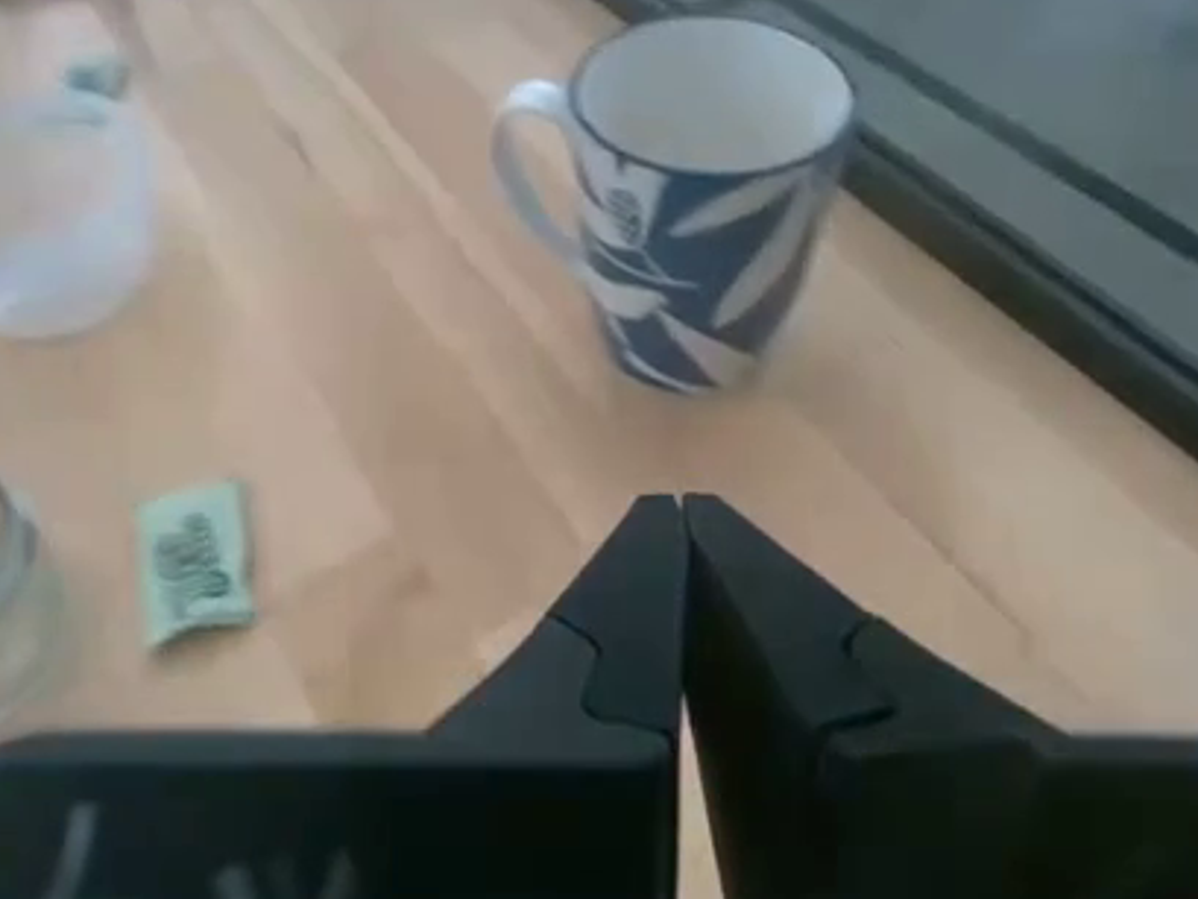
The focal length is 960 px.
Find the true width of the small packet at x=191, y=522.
3.3 centimeters
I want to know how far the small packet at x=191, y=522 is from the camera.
31.3 centimeters
